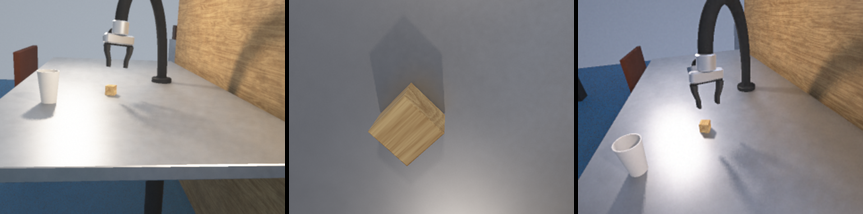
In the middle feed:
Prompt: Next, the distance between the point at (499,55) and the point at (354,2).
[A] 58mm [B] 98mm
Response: B

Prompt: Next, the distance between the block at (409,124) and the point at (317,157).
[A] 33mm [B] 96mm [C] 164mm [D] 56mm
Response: B

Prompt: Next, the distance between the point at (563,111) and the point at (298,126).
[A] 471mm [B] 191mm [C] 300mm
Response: B

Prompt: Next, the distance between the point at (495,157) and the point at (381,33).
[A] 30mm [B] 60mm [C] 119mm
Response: C

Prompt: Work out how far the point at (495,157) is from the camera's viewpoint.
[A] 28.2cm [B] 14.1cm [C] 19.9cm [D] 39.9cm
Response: C

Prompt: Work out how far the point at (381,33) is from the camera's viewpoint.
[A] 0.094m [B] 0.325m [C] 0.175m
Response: C

